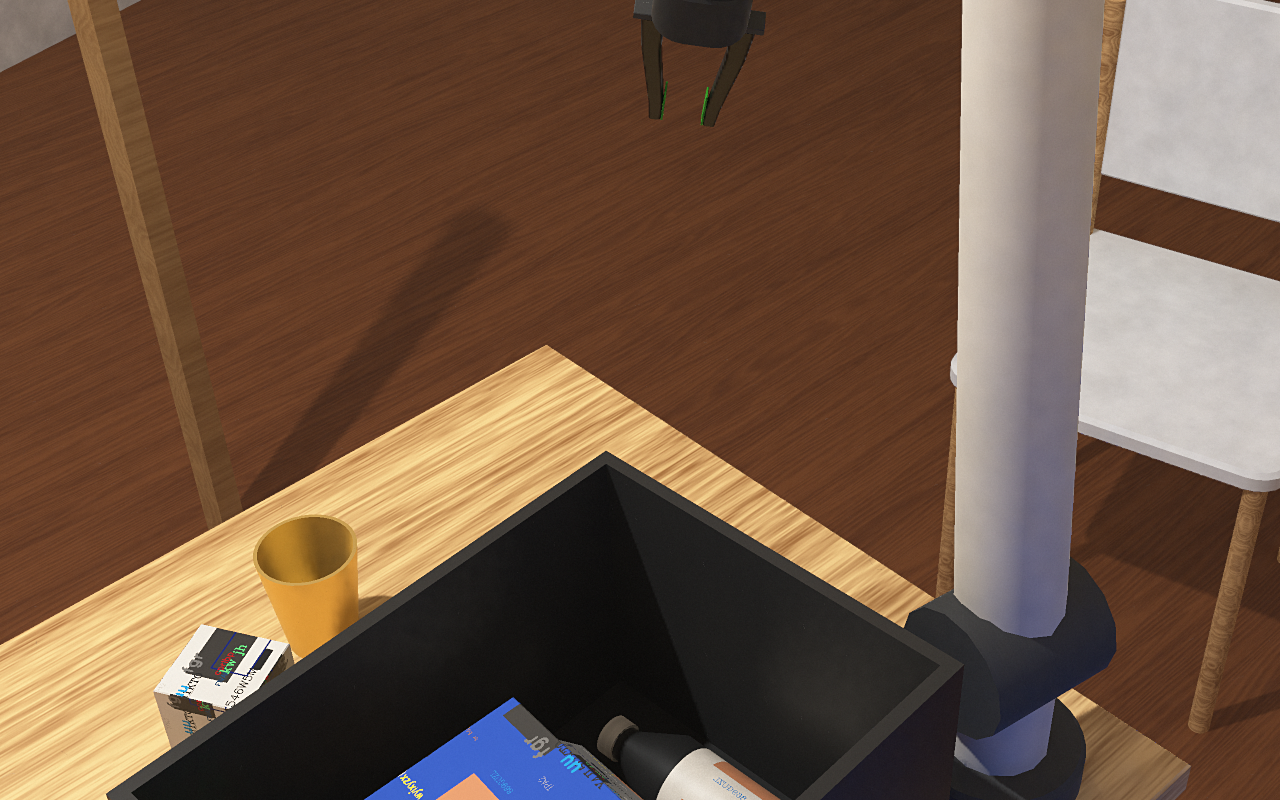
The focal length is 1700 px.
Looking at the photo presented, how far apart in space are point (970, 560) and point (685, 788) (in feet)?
0.816

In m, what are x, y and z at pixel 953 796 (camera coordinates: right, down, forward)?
(0.215, 0.272, 1.167)

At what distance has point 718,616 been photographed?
115.9 cm

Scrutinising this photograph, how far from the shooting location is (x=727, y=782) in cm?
114.4

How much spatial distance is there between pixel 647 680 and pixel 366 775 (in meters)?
0.245

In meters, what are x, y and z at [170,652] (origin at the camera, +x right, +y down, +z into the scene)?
(-0.371, 0.200, 1.348)

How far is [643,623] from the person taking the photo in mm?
1236

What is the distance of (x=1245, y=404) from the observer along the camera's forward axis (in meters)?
2.120

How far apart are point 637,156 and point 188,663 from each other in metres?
2.531

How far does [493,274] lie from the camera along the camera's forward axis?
324.2 cm

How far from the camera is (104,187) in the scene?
3.557 meters

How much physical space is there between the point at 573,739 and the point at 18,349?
2176 millimetres

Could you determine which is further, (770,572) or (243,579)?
(243,579)

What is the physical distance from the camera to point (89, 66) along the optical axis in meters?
2.168

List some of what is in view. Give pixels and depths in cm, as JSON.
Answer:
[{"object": "cup", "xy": [307, 561], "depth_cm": 134.6}]

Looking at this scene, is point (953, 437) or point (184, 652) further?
point (953, 437)

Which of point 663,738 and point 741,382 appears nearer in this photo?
point 663,738

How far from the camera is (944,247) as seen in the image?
10.672 ft
